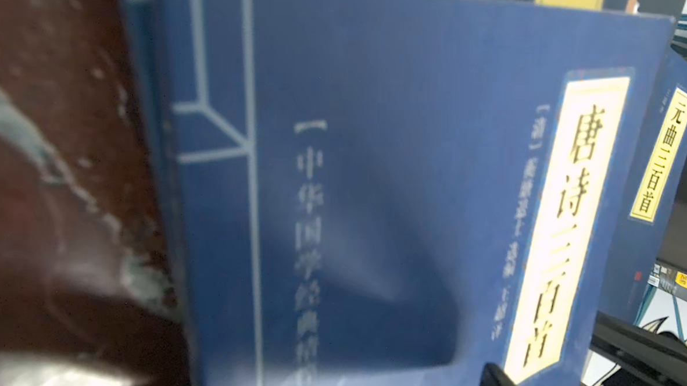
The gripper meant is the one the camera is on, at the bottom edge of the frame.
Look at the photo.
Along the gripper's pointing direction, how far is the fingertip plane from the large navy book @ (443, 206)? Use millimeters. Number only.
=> 8
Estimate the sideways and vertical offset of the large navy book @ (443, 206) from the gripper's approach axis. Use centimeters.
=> 2.0 right / 4.2 up
